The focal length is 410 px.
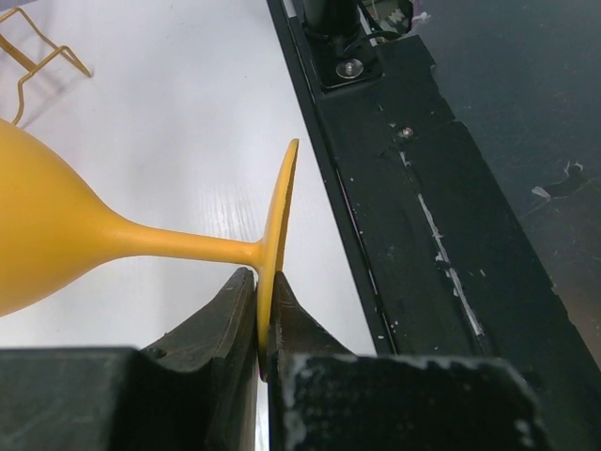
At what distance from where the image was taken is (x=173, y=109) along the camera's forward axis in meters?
0.471

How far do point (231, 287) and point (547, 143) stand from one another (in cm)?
38.0

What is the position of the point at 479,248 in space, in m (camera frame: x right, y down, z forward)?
(0.151, 0.020, 0.353)

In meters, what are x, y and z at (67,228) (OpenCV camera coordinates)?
(-0.068, 0.001, 0.114)

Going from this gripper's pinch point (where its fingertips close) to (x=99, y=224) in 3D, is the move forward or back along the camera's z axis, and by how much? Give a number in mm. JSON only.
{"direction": "back", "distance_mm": 29}

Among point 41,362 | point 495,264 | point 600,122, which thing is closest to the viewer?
point 41,362

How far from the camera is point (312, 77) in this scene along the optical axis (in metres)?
0.464

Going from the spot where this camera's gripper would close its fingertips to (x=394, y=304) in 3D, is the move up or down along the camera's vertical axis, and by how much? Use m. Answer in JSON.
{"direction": "down", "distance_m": 0.047}

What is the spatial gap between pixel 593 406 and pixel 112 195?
1.490 feet

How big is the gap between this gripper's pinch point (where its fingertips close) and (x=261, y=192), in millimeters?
264

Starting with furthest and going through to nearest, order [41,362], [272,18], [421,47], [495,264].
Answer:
[272,18] → [421,47] → [495,264] → [41,362]

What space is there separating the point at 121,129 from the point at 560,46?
48.9 cm

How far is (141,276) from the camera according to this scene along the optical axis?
0.377 m

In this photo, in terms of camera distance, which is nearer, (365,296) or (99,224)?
(99,224)

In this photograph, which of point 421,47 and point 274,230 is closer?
point 274,230

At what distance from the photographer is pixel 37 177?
0.113 m

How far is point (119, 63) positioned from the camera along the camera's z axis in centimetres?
51.9

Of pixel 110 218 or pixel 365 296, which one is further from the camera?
pixel 365 296

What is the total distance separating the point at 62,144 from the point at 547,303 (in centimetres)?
52.0

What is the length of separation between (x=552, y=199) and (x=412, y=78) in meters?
0.186

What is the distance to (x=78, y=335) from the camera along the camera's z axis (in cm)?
35.5

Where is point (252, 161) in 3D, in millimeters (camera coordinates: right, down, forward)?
(-51, -67, 425)

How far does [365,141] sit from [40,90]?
1.406ft

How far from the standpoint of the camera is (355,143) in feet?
1.368

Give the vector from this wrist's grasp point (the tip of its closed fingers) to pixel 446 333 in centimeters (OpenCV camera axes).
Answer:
(12.8, 6.6, 17.7)

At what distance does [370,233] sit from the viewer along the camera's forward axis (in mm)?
371

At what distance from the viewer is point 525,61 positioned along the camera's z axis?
1.444 feet
